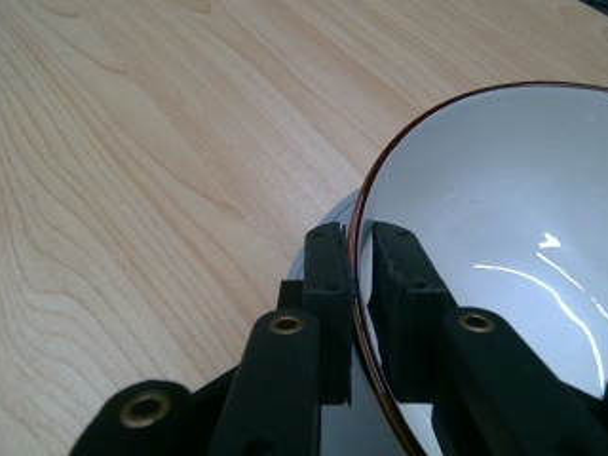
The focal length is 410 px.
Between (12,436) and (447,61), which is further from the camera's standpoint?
(447,61)

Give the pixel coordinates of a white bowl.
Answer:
(567,276)

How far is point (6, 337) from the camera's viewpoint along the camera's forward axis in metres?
0.154

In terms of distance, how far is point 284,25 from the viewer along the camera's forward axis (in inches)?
9.53

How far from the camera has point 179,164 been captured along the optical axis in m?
0.192

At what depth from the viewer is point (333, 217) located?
0.552 ft

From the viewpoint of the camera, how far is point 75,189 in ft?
0.612

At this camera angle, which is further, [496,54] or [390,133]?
[496,54]

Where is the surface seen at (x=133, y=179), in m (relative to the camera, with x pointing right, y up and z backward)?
(-0.076, 0.022, -0.188)

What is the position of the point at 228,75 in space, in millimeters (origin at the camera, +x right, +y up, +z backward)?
(-40, 81, -221)

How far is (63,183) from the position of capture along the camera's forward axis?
18.8cm

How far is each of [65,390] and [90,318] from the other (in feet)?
0.083

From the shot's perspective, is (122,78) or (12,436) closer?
(12,436)

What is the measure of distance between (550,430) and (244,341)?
0.385ft

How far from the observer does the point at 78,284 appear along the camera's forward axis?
0.164m

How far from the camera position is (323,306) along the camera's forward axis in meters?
0.073

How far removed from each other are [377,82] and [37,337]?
0.189 metres

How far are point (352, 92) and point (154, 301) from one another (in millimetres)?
138
